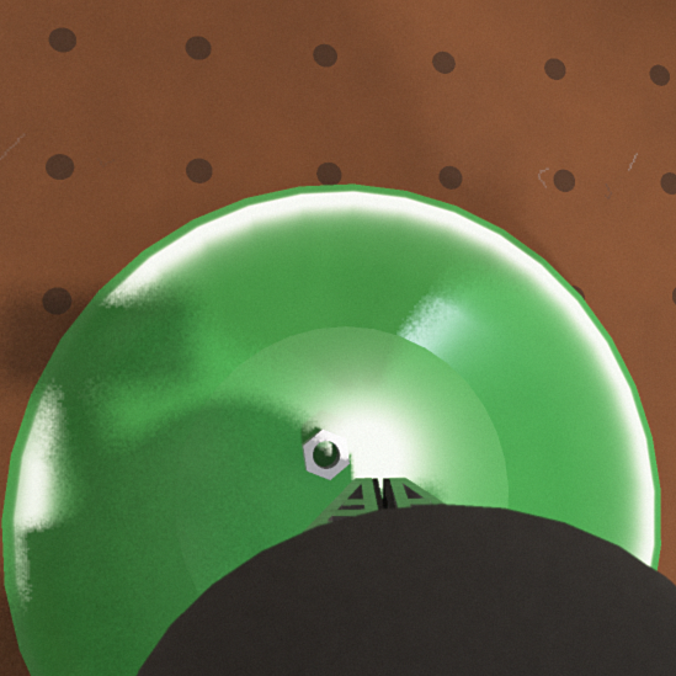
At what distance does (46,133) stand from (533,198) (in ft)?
0.53

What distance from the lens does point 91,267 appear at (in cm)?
17.6

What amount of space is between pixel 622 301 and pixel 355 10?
0.14m

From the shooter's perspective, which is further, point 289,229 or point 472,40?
point 472,40

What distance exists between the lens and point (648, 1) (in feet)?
0.71

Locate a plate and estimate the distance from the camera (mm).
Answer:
(280, 360), 177 mm

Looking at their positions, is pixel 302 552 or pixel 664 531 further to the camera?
pixel 664 531

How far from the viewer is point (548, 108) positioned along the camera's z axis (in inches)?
8.12

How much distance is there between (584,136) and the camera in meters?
0.21

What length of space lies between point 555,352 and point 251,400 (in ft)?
0.31

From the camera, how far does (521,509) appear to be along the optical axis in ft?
0.60

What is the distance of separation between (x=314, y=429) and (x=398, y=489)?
4.9 cm

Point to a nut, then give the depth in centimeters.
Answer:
[338, 462], 17.0 centimeters

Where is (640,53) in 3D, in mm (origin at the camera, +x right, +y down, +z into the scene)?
(114, -107, 215)

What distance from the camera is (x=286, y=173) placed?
0.19 m

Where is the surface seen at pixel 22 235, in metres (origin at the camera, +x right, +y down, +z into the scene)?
(-0.096, -0.031, 0.174)

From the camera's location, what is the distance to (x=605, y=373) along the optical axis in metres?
0.17

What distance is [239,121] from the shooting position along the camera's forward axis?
0.19m
